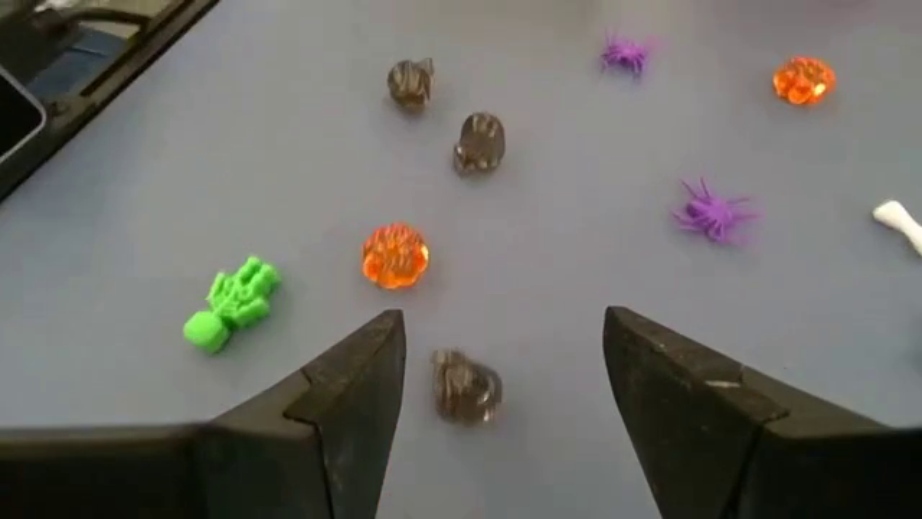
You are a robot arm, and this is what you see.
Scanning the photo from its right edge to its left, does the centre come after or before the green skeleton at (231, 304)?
Before.

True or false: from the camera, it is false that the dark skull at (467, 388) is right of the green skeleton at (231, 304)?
False.

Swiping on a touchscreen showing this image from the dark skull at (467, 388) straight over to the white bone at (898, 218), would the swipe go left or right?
Right.

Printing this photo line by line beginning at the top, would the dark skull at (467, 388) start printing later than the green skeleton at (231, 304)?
Yes.

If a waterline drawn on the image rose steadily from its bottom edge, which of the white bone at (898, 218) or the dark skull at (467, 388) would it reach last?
The white bone.

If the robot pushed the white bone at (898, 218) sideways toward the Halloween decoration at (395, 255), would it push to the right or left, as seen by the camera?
Left.

